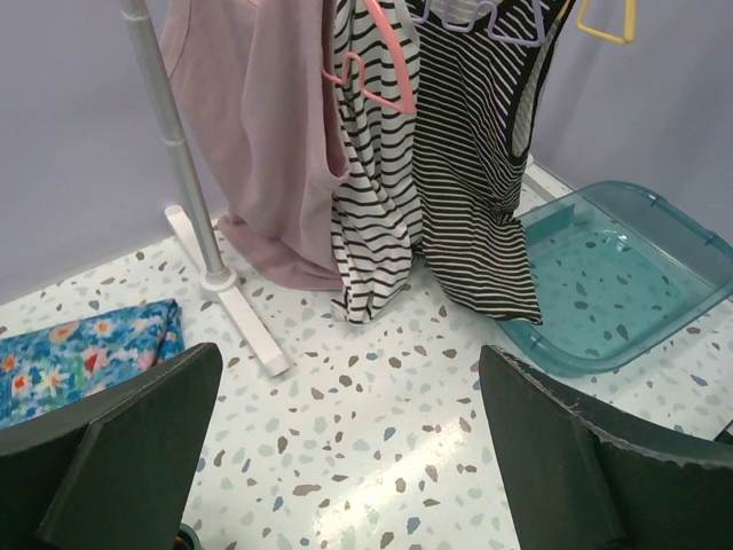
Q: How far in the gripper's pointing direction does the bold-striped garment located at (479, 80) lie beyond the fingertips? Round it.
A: 42 cm
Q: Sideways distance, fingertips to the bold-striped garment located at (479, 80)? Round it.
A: right: 13 cm
